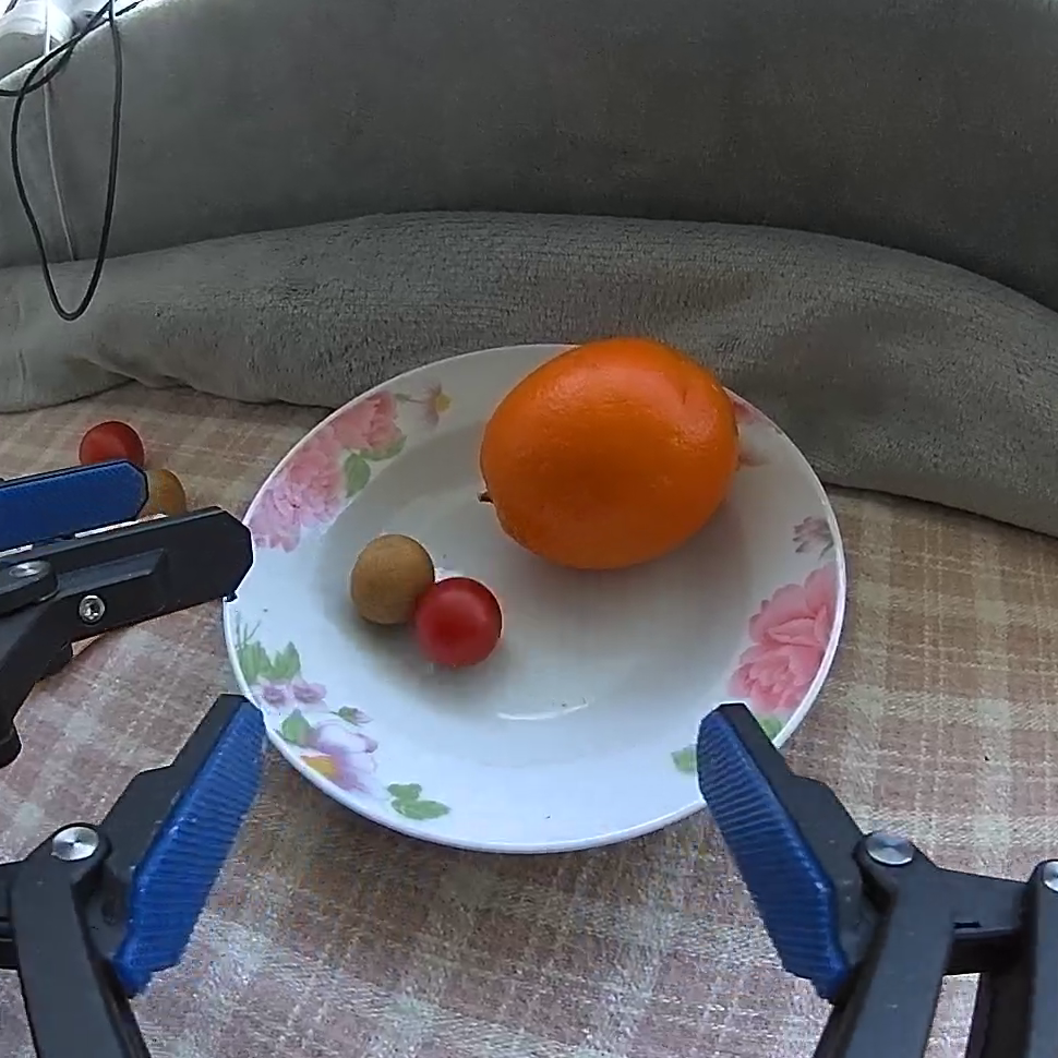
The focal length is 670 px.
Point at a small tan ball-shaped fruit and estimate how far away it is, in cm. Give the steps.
Pixel: (395, 568)
Endpoints: (363, 617), (415, 540)
Size in pixels = sqrt((415 - 363)^2 + (617 - 540)^2) = 93 px
Actual size: about 2.7 cm
Depth = focal length * actual size / size in pixels = 670 * 2.7 / 93 = 19.5 cm
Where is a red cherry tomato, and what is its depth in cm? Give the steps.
Pixel: (456, 617)
Endpoints: (447, 578), (468, 666)
Size in pixels = sqrt((468 - 447)^2 + (666 - 578)^2) = 90 px
Actual size: about 2.5 cm
Depth = focal length * actual size / size in pixels = 670 * 2.5 / 90 = 18.6 cm
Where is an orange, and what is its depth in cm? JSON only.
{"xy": [608, 455], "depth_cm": 16.9}
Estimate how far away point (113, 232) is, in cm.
30.9
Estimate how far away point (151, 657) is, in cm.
21.7
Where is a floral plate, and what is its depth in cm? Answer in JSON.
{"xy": [565, 741], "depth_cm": 16.6}
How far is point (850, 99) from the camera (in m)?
0.162
